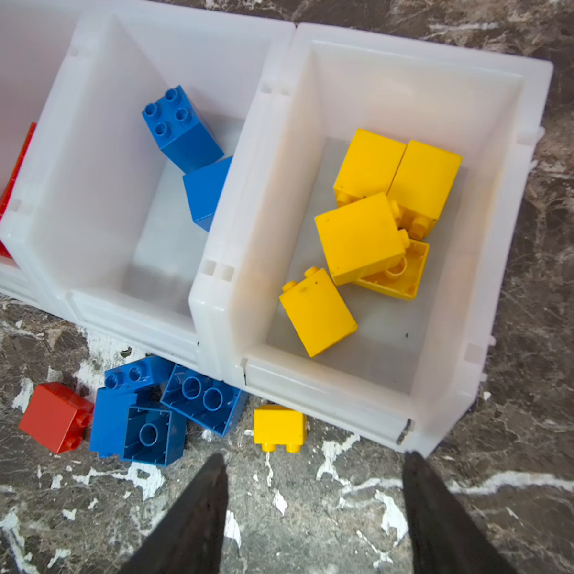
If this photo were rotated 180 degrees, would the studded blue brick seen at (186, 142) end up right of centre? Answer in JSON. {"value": "yes"}
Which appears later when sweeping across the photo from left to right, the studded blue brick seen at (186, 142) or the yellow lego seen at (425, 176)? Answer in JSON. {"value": "the yellow lego"}
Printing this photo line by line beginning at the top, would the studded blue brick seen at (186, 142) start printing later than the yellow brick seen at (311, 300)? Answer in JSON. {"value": "no"}
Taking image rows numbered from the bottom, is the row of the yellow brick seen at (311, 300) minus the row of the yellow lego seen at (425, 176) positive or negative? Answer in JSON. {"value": "negative"}
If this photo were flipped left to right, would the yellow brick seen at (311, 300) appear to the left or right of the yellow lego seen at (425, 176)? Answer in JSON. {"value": "right"}
